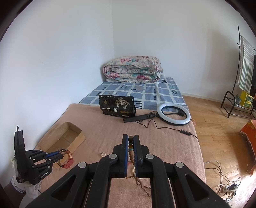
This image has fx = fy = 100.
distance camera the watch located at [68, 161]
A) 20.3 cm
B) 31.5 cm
A
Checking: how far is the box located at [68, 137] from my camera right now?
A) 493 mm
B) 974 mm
A
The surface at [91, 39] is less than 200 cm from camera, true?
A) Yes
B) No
A
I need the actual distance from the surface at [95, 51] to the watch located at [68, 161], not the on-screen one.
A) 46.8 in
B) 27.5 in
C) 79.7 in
A
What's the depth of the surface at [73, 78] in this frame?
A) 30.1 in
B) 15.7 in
A
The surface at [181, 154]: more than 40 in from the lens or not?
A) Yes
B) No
B
